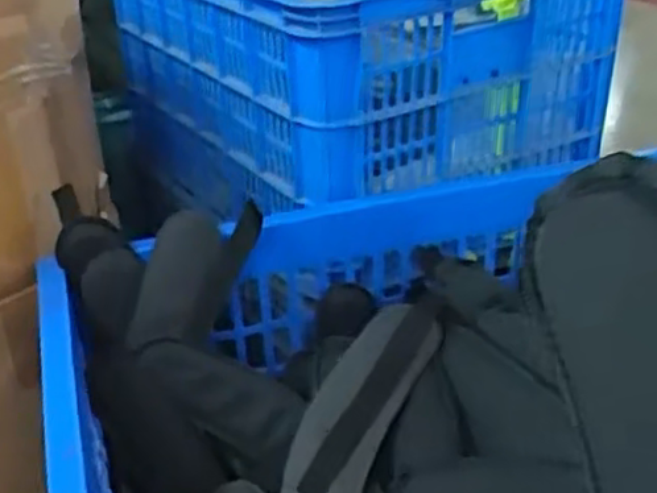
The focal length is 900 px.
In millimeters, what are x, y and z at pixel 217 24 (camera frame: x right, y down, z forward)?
(-122, -241, 977)

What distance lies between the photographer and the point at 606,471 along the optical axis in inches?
10.77

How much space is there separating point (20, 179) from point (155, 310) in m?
0.170

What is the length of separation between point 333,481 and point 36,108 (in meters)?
0.423

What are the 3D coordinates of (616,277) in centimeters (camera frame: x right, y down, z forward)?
(9.5, 1.1, 31.2)

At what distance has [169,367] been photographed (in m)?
0.814

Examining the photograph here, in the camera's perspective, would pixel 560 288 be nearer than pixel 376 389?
Yes

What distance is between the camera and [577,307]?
12.39 inches

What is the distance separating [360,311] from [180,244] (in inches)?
7.53

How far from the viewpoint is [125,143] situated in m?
1.436

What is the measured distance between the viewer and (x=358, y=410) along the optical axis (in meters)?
0.802

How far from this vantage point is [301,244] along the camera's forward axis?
2.882 feet

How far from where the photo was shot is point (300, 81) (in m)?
0.905

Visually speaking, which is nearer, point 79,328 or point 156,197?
point 79,328

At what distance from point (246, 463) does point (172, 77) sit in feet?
1.679

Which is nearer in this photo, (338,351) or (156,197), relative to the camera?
(338,351)

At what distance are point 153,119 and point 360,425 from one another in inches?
25.12

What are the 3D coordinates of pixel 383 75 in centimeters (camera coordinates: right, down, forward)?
(5.3, -17.1, 92.1)

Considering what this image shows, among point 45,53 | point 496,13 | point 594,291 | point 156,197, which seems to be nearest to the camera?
point 594,291

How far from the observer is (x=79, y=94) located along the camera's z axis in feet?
2.858

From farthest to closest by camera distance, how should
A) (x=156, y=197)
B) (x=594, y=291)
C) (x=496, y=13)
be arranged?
(x=156, y=197), (x=496, y=13), (x=594, y=291)

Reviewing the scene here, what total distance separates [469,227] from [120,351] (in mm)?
370

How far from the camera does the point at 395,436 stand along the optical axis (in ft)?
2.528
